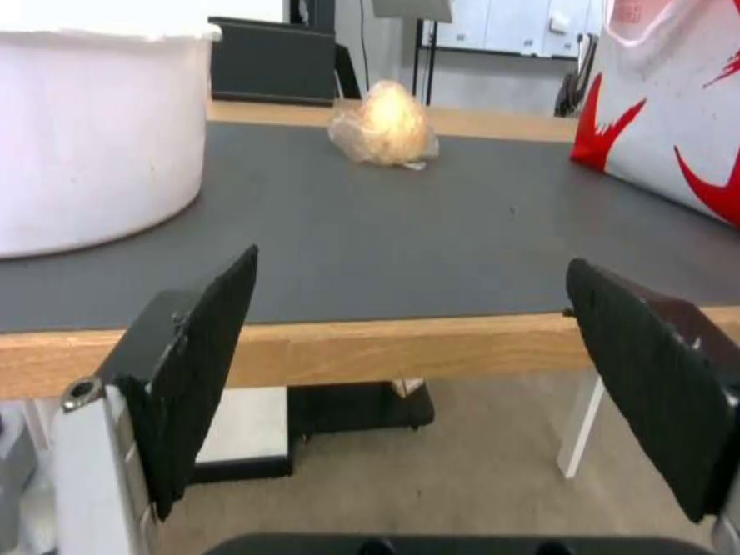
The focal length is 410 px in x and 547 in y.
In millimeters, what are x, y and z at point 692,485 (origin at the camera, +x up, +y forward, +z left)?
(-32, 79, -65)

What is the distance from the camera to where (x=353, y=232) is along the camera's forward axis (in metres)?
0.295

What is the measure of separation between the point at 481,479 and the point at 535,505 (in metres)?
0.153

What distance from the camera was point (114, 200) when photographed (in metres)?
0.236

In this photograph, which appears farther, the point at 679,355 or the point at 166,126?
the point at 166,126

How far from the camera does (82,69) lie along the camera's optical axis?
19.9 centimetres

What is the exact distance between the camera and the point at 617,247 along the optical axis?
1.027ft

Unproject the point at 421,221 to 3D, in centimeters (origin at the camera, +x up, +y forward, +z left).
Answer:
(3.4, 32.3, -4.2)

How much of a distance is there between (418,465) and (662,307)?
117.0cm

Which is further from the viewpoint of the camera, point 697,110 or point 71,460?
point 697,110

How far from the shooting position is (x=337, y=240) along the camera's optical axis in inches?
11.18

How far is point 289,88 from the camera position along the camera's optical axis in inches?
26.72

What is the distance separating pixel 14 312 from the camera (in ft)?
0.649

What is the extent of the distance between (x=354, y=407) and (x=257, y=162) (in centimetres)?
95.5

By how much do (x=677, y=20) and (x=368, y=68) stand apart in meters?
2.773

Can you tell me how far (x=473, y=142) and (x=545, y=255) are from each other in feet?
0.967

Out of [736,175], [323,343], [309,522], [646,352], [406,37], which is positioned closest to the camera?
[646,352]

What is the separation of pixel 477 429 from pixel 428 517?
325 mm

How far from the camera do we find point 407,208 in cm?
34.2

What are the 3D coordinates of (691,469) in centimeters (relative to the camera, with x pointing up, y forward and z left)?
(-2.9, 7.9, -6.5)

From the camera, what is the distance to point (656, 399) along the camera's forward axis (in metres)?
0.089

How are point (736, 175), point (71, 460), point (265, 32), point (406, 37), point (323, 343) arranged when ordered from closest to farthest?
1. point (71, 460)
2. point (323, 343)
3. point (736, 175)
4. point (265, 32)
5. point (406, 37)
